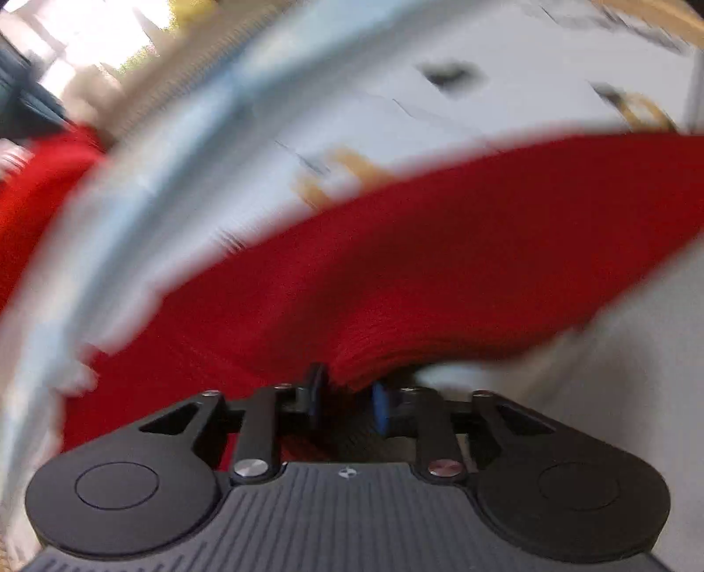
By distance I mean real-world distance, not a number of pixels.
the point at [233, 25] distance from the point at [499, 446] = 1.172 meters
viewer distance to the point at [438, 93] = 0.271 meters
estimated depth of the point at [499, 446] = 0.062 meters
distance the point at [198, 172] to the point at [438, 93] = 0.322 meters
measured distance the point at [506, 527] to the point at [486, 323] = 0.111 meters
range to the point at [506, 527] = 0.039 meters
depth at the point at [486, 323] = 0.140 meters
